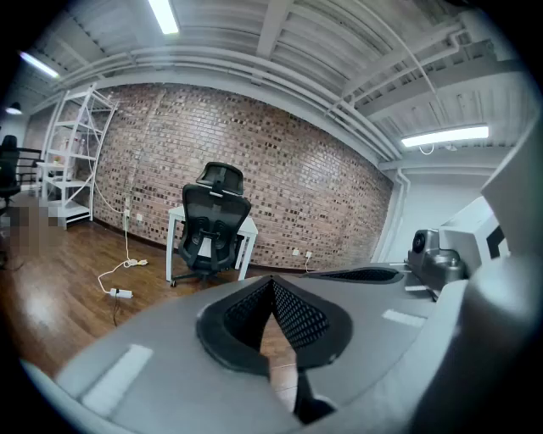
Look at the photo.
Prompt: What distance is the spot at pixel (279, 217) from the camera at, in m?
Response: 1.775 m

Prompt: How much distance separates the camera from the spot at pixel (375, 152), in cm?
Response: 203.3 cm

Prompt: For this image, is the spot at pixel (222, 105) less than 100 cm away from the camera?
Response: no

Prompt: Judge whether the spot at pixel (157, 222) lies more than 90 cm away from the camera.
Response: yes

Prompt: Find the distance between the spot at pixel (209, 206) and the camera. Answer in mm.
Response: 889 mm

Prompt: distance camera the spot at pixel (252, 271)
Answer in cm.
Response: 174.0 cm

